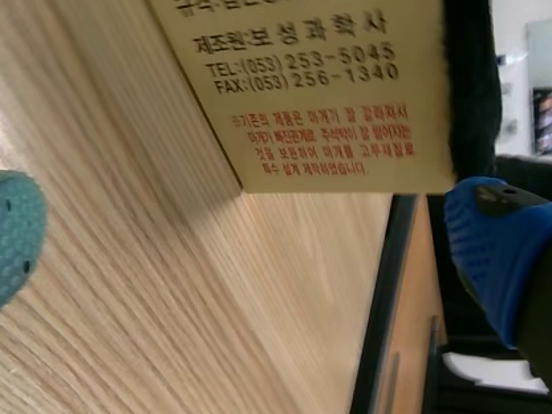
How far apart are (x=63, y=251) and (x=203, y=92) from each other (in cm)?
8.4

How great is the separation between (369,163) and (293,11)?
70mm

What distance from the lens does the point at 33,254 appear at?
0.113 m

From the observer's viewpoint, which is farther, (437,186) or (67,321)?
(437,186)

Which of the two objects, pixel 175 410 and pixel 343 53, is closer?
pixel 343 53

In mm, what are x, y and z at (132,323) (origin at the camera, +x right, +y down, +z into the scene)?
(-53, 43, 195)

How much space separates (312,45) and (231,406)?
0.593ft

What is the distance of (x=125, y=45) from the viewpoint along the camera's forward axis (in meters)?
0.186

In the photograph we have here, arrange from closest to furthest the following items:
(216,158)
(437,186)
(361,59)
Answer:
(361,59)
(437,186)
(216,158)

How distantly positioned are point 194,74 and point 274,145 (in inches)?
1.73

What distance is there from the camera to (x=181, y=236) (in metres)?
0.221

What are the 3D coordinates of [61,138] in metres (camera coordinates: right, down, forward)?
(-0.067, -0.021, 0.162)

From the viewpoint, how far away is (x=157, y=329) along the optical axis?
0.208m

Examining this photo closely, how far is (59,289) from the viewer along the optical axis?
0.538 ft

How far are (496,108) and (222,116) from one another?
0.353ft

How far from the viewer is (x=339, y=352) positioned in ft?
1.362

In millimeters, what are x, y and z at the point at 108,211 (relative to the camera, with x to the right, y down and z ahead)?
(-58, 1, 182)

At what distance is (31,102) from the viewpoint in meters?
0.151

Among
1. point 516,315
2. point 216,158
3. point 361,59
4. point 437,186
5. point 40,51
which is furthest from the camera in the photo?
point 216,158

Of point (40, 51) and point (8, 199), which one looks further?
point (40, 51)

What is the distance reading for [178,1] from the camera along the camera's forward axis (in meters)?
0.179

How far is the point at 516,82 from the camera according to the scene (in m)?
2.280
